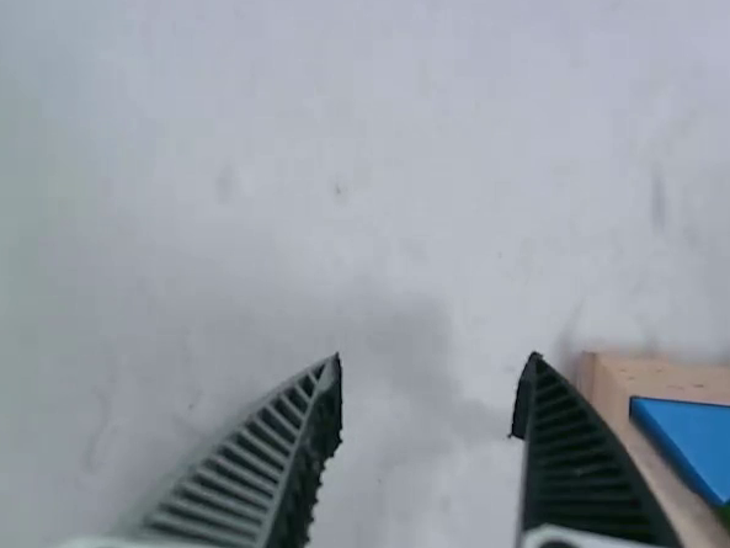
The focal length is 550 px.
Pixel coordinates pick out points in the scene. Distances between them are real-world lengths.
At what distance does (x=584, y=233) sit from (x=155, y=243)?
111 mm

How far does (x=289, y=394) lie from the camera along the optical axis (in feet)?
0.364

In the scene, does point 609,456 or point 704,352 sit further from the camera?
point 704,352

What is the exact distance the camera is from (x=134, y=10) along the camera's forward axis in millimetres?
148

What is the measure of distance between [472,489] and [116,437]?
89 mm

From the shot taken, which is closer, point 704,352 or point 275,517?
point 275,517

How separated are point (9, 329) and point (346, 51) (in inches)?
4.37

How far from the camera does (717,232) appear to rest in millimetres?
149

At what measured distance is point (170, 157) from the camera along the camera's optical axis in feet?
0.474

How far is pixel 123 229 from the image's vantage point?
14.2 centimetres

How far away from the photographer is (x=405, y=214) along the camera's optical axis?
146mm

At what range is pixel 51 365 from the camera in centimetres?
13.8

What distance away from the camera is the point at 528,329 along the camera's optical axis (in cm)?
14.4

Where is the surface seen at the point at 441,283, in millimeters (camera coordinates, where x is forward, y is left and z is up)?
(144, -20, -3)

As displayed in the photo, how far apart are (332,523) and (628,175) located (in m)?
0.119

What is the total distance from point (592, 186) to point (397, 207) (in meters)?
0.053

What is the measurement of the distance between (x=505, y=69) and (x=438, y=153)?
0.030 metres

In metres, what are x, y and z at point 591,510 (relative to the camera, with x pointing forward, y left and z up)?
(0.080, -0.033, -0.034)

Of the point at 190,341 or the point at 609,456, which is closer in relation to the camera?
the point at 609,456

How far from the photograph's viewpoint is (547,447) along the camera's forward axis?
9.3cm

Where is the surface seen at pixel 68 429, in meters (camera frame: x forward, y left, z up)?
(0.137, 0.072, -0.038)
